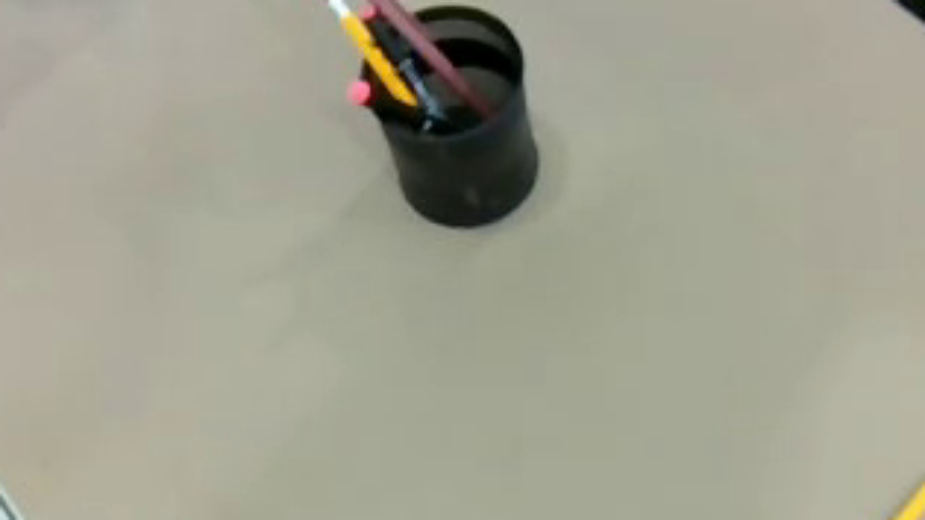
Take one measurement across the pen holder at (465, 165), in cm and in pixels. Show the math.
Actual size ≈ 11.8 cm
Opposite edges: (431, 10), (474, 223)
Size in the image = sqrt((474 - 431)^2 + (223 - 10)^2) = 217 px
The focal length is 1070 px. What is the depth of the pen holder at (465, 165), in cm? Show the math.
Distance = focal length * actual size / size in the image = 1070 * 11.8 / 217 = 58.2 cm
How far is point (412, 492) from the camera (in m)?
0.554
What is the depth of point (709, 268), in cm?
57.2
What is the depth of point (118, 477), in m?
0.576
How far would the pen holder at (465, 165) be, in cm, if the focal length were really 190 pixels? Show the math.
Distance = focal length * actual size / size in the image = 190 * 11.8 / 217 = 10.3 cm
